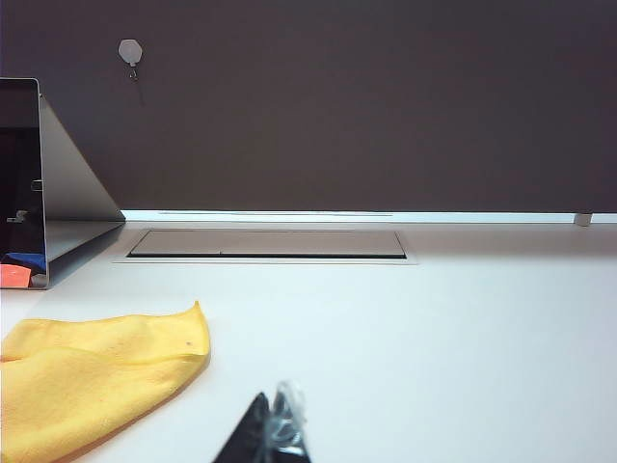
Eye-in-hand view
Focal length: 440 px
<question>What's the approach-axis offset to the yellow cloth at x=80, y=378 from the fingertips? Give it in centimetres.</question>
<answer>16.0 centimetres</answer>
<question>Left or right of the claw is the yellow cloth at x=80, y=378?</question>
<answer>Left</answer>
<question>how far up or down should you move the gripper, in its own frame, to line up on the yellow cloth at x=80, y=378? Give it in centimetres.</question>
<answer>Down by 18.9 centimetres</answer>
